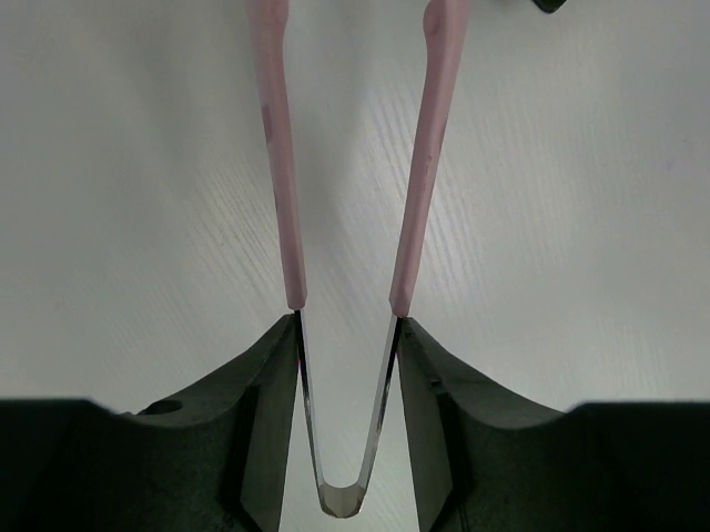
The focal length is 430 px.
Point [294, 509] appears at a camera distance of 28.0 centimetres.
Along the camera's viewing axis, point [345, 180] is 20.4 centimetres out.
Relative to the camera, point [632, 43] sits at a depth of 19.2 centimetres.
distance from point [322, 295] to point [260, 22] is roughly 12.7 centimetres
